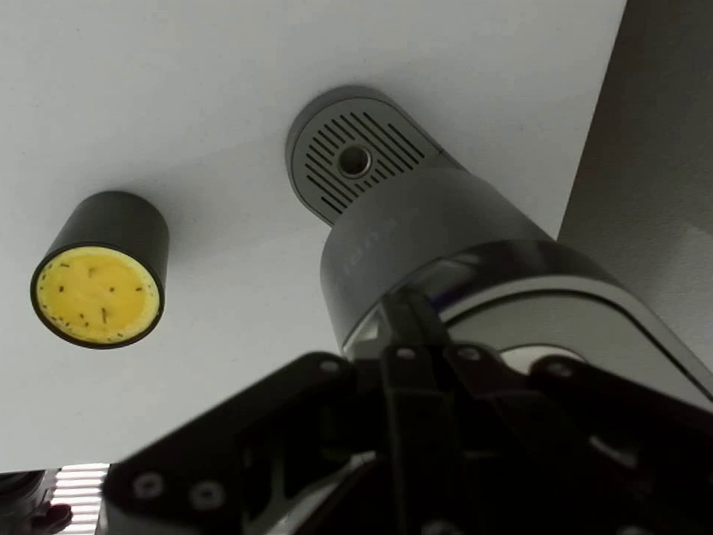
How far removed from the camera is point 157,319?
1.263 feet

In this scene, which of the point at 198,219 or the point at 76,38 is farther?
the point at 198,219

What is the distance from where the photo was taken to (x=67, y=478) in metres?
1.025

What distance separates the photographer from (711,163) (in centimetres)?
61.1

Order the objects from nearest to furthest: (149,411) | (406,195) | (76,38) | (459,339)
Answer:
(459,339) < (406,195) < (76,38) < (149,411)

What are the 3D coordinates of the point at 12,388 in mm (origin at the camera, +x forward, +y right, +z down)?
(503, -333, 118)

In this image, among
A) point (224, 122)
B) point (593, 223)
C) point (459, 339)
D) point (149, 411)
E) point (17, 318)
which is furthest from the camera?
point (593, 223)

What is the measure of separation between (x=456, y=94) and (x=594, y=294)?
304mm

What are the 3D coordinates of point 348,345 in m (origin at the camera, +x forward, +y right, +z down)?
(0.205, -0.003, 0.029)

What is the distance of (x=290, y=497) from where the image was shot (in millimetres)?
111

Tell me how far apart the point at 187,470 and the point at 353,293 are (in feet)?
0.439

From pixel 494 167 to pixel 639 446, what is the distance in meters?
0.406

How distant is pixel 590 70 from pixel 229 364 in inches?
16.52

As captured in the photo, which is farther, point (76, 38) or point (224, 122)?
point (224, 122)

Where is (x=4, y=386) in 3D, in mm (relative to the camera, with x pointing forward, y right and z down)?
(500, -339, 115)

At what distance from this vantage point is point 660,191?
672 mm

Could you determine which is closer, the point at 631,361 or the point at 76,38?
the point at 631,361

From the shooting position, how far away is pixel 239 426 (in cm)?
9.8

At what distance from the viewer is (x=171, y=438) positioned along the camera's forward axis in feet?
0.308

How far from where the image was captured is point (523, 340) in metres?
0.188

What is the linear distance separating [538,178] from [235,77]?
0.922ft

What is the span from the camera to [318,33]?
0.405 metres

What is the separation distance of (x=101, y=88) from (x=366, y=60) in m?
0.200
